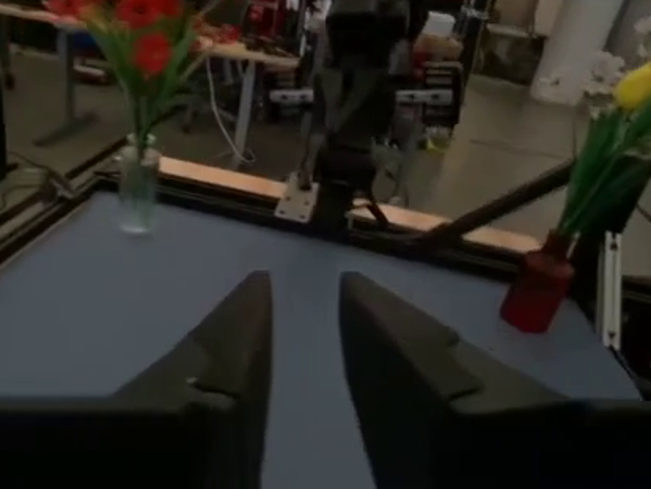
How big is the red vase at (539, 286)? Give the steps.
Actual size ~ 12.4 cm
Endpoints: (519, 329), (564, 237)
Apparent size = sqrt((564 - 519)**2 + (329 - 237)**2) = 102 px
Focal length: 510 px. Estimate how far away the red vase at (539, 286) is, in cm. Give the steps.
Depth = focal length * actual size / apparent size = 510 * 12.4 / 102 = 62.0 cm
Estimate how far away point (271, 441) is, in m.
0.423
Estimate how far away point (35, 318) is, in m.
0.512
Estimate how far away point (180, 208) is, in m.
0.782
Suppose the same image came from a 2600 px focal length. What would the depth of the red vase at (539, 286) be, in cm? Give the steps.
Depth = focal length * actual size / apparent size = 2600 * 12.4 / 102 = 316.1 cm
